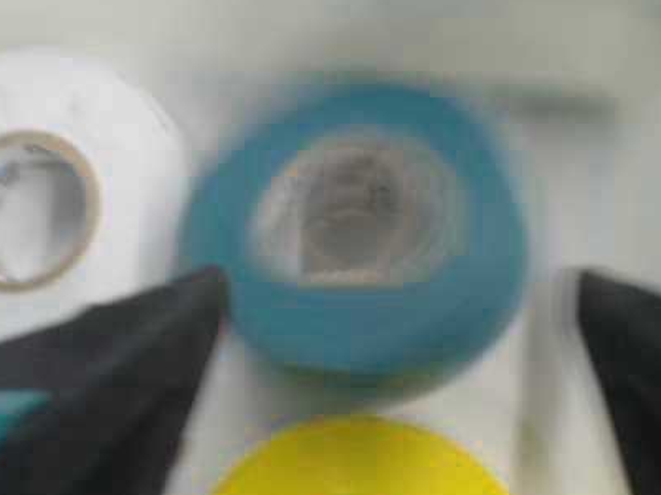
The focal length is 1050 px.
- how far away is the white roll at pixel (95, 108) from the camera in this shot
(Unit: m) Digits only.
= 0.225
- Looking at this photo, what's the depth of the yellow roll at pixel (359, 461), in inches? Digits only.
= 8.2
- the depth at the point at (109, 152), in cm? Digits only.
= 22.2
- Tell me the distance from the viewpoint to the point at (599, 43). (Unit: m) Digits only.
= 0.213
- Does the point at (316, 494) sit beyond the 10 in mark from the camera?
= nope
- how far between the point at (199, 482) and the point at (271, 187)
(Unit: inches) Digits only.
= 3.1
